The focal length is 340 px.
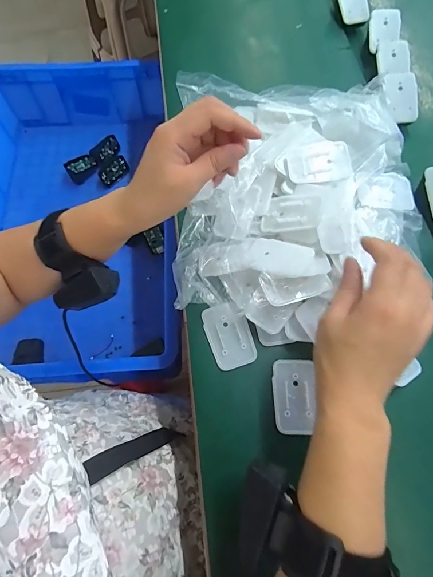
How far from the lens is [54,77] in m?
0.703

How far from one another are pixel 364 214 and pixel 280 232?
0.286 ft

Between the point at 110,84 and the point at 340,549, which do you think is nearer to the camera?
the point at 340,549

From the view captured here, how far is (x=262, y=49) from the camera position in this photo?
0.521 metres

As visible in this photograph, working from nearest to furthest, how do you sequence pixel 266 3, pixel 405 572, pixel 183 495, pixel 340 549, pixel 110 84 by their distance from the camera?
pixel 340 549 → pixel 405 572 → pixel 183 495 → pixel 266 3 → pixel 110 84

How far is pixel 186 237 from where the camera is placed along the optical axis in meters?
0.401

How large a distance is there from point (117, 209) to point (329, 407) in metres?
0.232

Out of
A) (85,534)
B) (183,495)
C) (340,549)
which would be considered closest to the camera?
(340,549)

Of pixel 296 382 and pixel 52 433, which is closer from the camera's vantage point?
pixel 52 433

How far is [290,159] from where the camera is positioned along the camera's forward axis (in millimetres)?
391

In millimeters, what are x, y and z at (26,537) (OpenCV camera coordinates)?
(-114, 150, 206)

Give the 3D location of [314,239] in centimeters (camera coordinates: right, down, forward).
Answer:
(10.4, -5.2, 36.6)

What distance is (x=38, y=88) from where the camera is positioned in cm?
72.0

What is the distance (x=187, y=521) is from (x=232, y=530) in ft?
0.406

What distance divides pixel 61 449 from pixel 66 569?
69 millimetres

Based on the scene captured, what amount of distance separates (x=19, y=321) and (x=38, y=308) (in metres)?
0.036

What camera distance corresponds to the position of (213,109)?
0.261 m

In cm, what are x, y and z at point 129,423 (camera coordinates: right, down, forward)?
(-10.5, 16.4, 41.5)

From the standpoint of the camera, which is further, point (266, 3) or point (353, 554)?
point (266, 3)

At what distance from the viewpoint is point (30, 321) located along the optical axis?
606 millimetres

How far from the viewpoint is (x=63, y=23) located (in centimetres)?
166.8

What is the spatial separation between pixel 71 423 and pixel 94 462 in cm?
6.0

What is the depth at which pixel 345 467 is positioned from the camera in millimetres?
222
